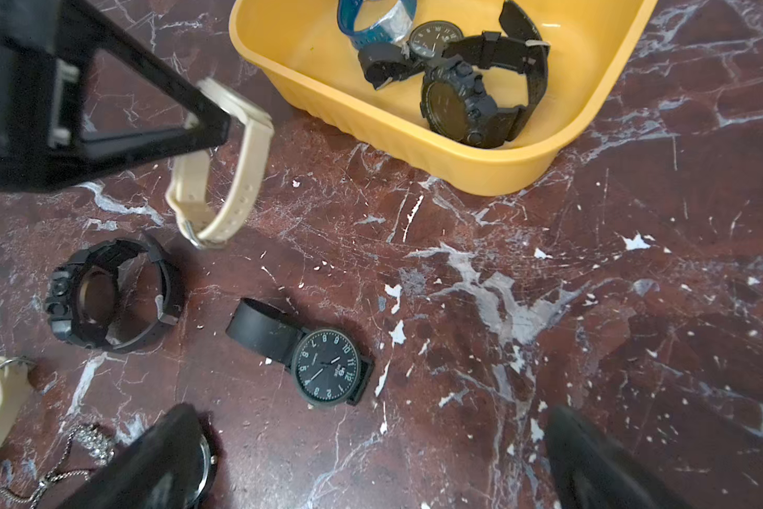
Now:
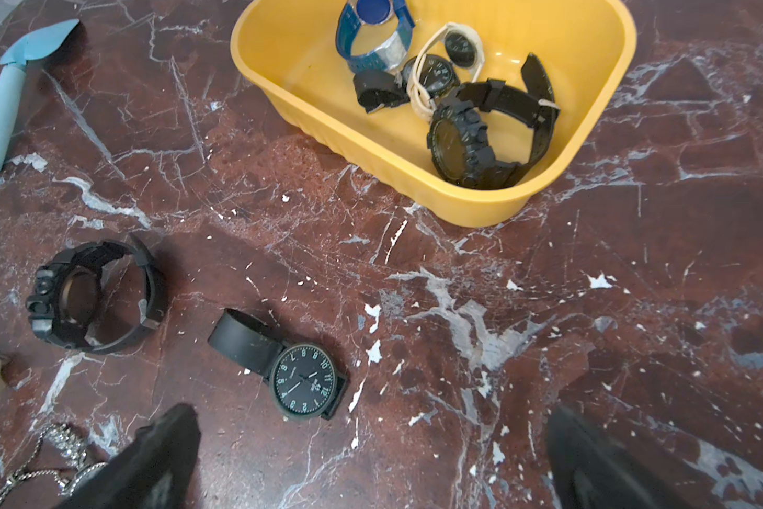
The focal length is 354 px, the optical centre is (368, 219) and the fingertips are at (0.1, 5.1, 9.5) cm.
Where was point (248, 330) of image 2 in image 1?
[266, 319]
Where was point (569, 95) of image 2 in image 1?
[589, 48]
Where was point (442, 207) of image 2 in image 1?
[459, 176]
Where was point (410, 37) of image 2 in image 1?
[414, 5]
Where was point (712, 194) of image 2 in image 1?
[757, 139]
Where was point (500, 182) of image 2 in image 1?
[505, 130]
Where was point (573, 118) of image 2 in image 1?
[595, 72]
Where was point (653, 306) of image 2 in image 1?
[698, 264]
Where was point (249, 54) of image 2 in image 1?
[249, 37]
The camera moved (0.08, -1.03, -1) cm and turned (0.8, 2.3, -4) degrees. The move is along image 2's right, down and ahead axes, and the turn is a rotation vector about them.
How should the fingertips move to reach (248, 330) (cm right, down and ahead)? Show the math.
In image 1: (266, 319)
Lens distortion: small
Without the rotation = (266, 319) rotated by (-0.8, -2.3, 4) degrees = (243, 318)
Disparity in y = 318 - 330 = -12 px
Pixels from centre = 318 - 219 = 99 px
Depth = (focal length · move down - pixels from centre · move ahead) / disparity = (354 · (-1.03) - 99 · (-1)) / (-12) = (-364.62 - (-99)) / (-12) = -265.62 / (-12) = 22.1 cm
Right of the camera ≈ -7.5 cm
Down from the camera ≈ 6.5 cm
Offset = (right, down, depth) - fingertips = (-7.5, 6.5, 22.1) - (0.1, 5.1, 9.5) = (-7.6, 1.4, 12.6) cm
Would the fingertips close on that exact spot? no
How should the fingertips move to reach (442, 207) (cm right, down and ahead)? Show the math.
In image 1: (459, 176)
Lens distortion: small, but non-square pixels can throw off triangulation
Depth ≈ 21.2 cm
Right of the camera = (x - centre x) · depth / focal length = (442 - 368) · 21.2 / 354 = 4.4 cm
Down from the camera = (y - centre y) · depth / focal length = (207 - 219) · 21.2 / 354 = -0.7 cm
Offset = (right, down, depth) - fingertips = (4.4, -0.7, 21.2) - (0.1, 5.1, 9.5) = (4.3, -5.8, 11.7) cm
Would the fingertips close on that exact spot? no
